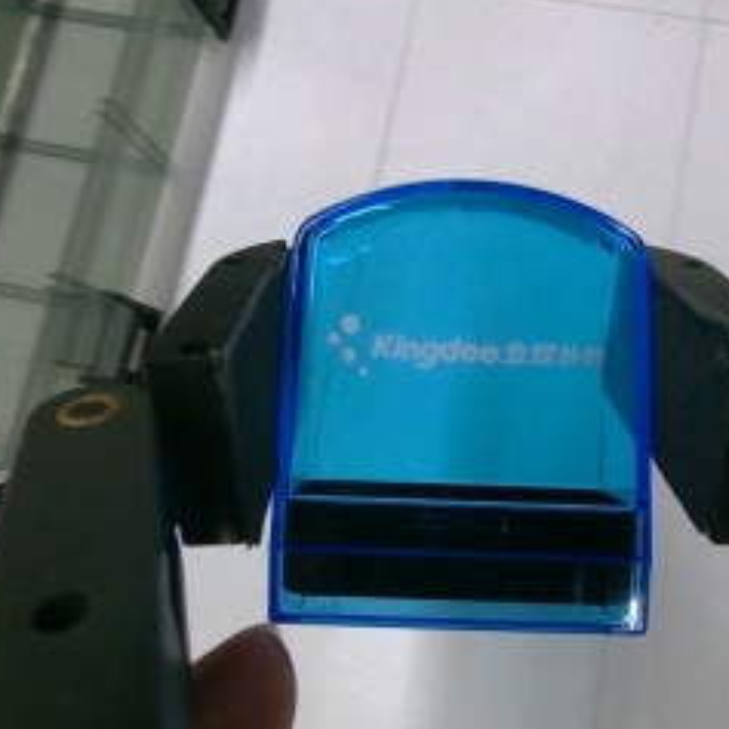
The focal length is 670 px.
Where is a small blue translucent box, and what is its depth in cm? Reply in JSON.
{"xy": [462, 515], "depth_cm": 8.3}
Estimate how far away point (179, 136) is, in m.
0.218
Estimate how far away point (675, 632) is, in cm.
18.5
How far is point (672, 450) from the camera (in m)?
0.089
